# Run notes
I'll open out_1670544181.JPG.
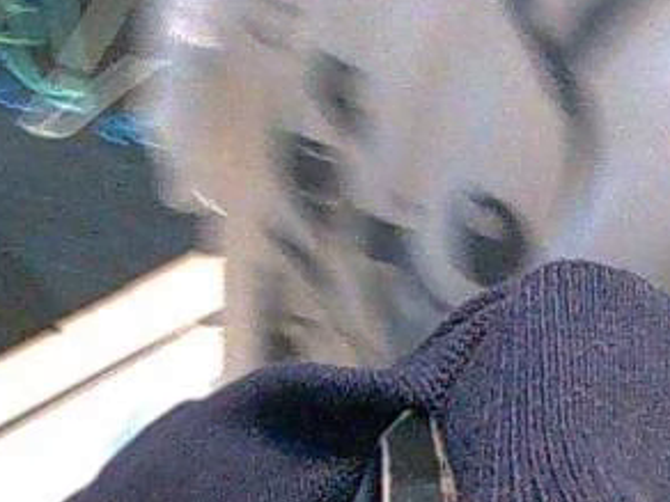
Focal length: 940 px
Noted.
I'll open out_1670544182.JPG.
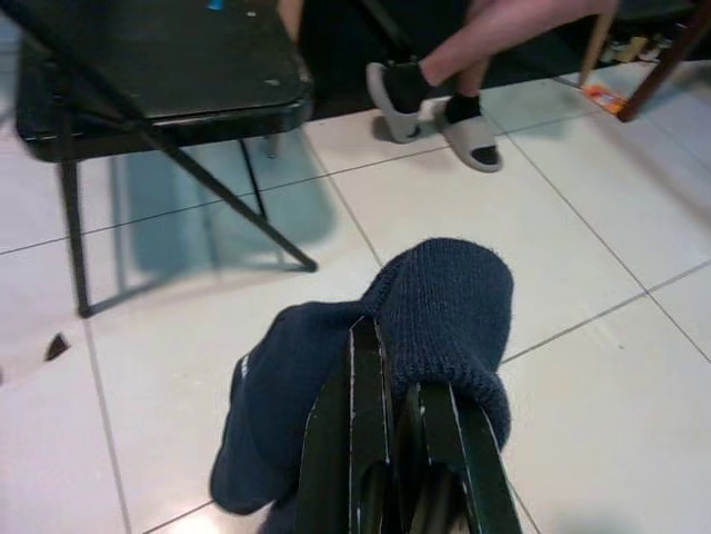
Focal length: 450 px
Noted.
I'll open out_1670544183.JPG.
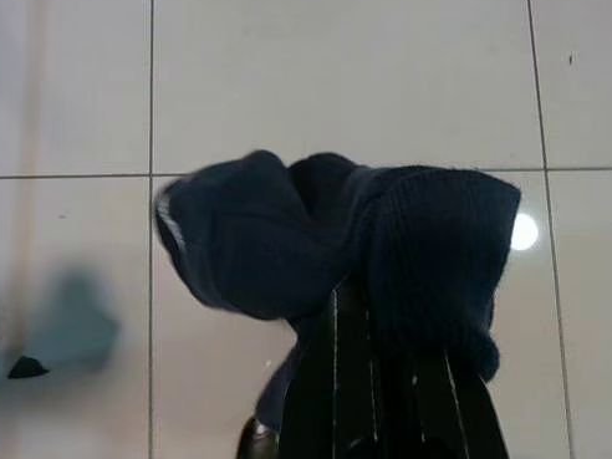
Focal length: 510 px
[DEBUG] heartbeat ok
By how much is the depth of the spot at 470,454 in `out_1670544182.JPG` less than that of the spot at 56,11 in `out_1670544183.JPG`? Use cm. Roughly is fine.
67
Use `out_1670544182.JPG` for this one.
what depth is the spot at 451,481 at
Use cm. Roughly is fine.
6
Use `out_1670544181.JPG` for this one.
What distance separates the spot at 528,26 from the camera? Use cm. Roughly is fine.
32
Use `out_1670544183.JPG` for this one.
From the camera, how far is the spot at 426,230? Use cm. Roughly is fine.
8
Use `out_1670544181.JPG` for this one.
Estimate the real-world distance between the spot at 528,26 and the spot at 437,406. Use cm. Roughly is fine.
26
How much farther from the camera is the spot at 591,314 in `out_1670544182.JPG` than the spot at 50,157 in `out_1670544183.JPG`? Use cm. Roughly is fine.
25
